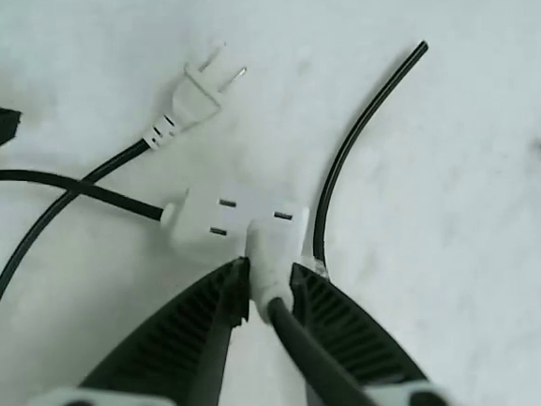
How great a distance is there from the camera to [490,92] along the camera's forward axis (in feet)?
0.590

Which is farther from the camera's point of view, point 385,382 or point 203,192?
point 203,192

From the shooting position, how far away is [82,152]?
0.186 metres

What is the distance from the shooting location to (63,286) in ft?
0.566

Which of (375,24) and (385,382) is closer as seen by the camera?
(385,382)

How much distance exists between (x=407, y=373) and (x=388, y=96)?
12.9cm

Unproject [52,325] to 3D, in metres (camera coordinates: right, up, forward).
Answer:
(-0.085, -0.048, 0.170)

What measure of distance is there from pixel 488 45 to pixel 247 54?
0.106 m

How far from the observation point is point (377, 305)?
166mm

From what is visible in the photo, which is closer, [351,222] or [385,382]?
[385,382]

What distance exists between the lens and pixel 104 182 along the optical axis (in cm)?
18.1

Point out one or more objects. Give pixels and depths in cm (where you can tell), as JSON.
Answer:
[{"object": "white plug", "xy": [270, 249]}, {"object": "outlet socket", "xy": [208, 221], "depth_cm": 17.0}]

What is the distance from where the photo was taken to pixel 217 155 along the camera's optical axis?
18.3 cm

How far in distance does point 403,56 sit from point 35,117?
0.163 m

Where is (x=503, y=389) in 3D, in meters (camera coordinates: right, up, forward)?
(0.089, -0.071, 0.157)

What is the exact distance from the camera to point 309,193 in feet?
0.577

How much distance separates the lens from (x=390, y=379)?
3.23 inches

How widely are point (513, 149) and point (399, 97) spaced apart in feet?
0.171
